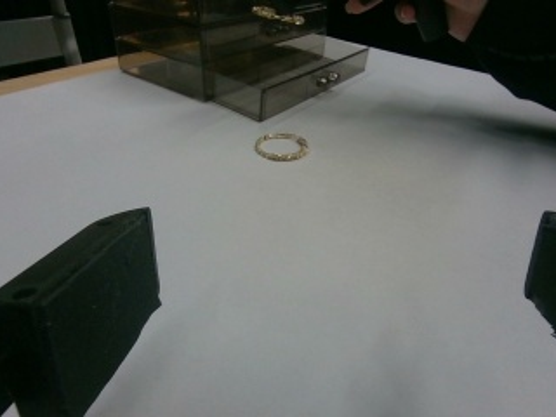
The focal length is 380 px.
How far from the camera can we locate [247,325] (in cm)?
17.6

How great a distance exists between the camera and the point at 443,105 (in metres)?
0.42

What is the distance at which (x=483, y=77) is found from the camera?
0.52 meters

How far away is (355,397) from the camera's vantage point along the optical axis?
150mm

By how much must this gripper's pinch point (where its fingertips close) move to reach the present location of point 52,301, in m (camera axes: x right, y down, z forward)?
(-0.055, 0.009, -0.048)

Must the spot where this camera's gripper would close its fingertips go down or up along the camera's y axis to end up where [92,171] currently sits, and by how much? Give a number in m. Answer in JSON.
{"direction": "up", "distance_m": 0.033}

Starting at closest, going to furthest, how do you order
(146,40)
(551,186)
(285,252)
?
(285,252) < (551,186) < (146,40)

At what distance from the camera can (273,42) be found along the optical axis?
16.98 inches

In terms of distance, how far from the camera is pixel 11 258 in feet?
0.68

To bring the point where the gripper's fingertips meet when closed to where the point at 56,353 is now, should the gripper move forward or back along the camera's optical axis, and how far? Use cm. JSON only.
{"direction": "back", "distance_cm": 4.8}

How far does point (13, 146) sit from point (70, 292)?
29.1 cm

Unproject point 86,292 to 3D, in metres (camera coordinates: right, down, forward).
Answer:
(-0.035, 0.015, 0.071)

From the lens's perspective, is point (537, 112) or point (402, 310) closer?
point (402, 310)

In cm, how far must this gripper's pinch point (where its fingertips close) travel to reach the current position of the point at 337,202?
14.9

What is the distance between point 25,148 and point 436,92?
42.7cm

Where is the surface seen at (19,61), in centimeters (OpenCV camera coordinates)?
(-70.3, -40.2, 107.2)

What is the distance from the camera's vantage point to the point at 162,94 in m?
0.40

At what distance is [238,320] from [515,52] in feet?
1.08

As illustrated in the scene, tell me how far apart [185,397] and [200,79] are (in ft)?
0.99

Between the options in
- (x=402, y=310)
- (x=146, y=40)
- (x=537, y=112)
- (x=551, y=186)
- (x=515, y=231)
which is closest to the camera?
(x=402, y=310)

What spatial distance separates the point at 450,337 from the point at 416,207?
106 mm

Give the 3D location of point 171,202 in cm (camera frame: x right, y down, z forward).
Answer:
(-6.9, -0.4, 25.0)

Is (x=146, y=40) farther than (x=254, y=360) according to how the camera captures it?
Yes

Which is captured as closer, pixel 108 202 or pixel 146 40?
pixel 108 202

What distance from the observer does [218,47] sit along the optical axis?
0.37 meters

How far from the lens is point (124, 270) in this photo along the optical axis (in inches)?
3.22

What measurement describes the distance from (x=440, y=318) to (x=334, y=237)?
0.247 feet
